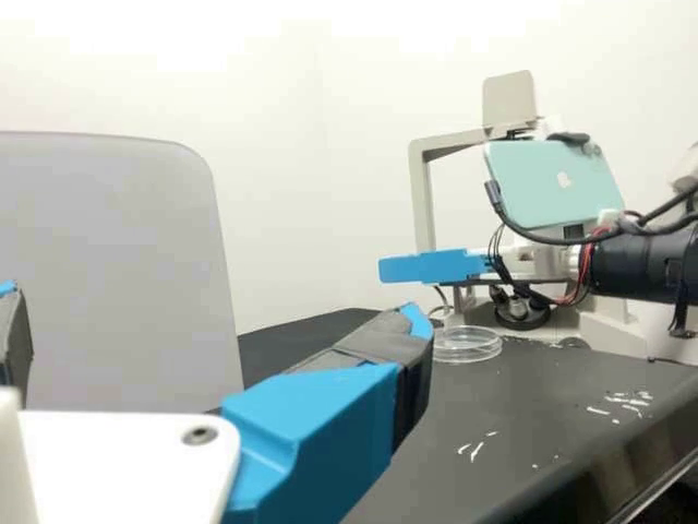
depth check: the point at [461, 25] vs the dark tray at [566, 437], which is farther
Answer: The point at [461, 25]
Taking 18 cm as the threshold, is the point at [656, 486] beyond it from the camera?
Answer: Yes
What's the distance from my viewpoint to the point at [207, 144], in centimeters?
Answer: 105.9 cm
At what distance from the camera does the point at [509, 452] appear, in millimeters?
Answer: 306 mm
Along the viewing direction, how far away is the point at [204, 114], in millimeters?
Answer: 1054 mm
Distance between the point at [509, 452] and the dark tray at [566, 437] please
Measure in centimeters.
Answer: 4.2 cm
